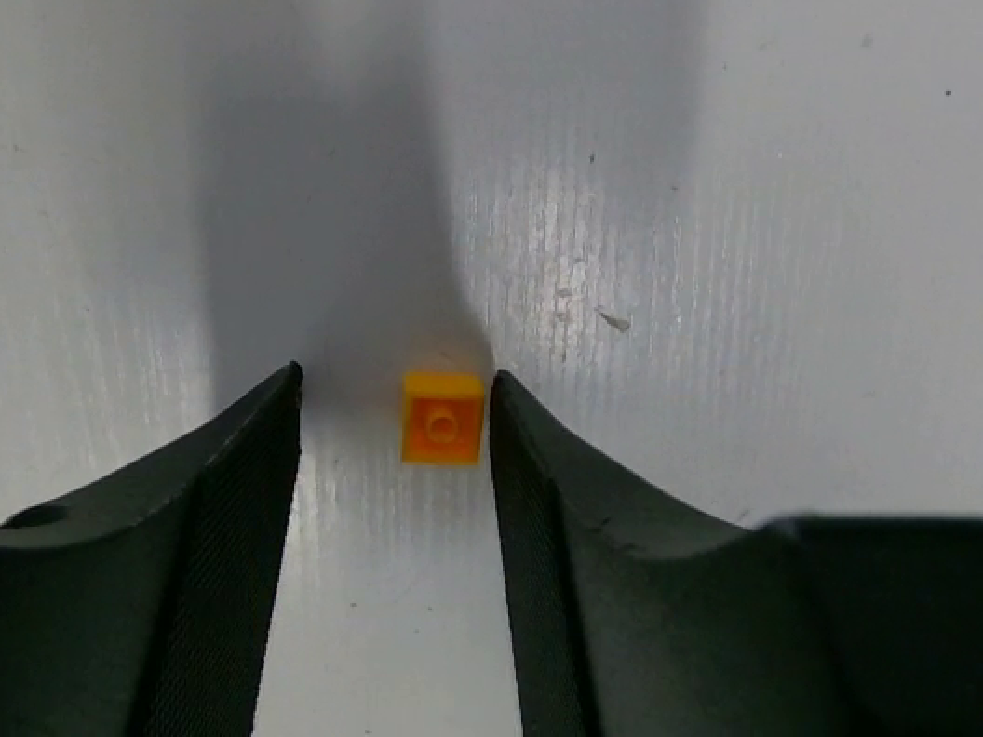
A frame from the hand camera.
the orange-yellow lego lateral side - Right
